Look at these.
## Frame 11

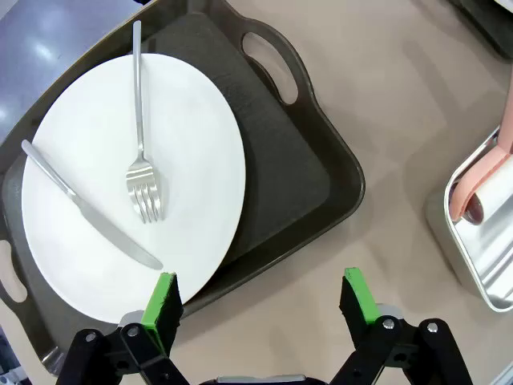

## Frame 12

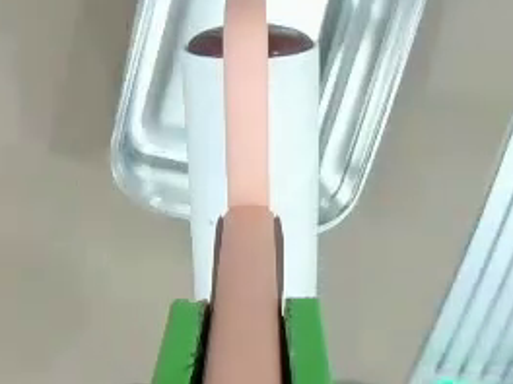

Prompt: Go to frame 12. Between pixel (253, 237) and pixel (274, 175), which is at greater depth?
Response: pixel (274, 175)

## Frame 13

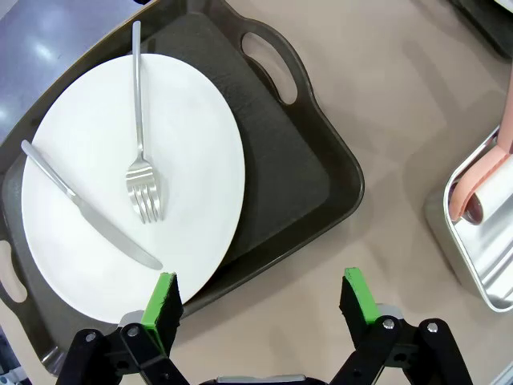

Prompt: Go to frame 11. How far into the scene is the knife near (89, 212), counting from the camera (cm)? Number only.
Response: 24.4

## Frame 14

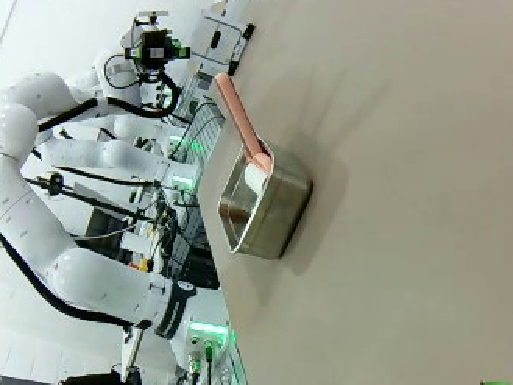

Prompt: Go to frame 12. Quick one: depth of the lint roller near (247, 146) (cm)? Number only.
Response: 17.3

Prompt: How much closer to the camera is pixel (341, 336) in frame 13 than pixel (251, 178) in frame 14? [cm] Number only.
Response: 51.4

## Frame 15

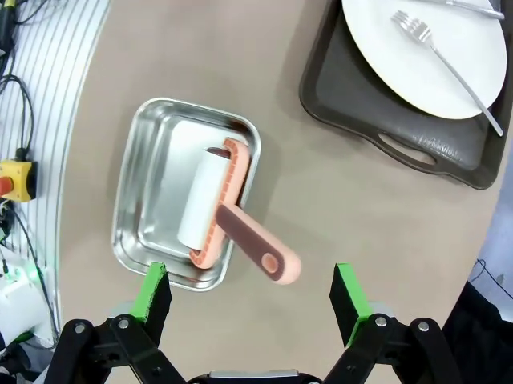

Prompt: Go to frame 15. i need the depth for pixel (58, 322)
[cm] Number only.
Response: 53.6

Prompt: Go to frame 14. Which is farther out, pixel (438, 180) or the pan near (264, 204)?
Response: pan near (264, 204)

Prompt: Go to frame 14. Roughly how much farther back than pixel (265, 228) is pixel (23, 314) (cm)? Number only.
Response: 299.8

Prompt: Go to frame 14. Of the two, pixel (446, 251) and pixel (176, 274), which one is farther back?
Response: pixel (176, 274)

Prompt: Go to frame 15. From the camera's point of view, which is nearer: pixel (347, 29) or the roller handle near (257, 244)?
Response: roller handle near (257, 244)

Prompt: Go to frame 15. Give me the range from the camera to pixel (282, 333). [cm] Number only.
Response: 36.0

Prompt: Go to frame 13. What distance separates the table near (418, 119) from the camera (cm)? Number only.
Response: 23.5

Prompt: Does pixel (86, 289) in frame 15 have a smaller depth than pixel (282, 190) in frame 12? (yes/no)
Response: no

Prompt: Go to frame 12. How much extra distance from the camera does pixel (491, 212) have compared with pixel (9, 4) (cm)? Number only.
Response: 30.1

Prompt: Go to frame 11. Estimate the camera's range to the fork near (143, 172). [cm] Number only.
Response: 22.9

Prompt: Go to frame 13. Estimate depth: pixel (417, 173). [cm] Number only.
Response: 23.0

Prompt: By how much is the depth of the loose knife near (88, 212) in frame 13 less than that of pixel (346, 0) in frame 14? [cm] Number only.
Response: 54.2

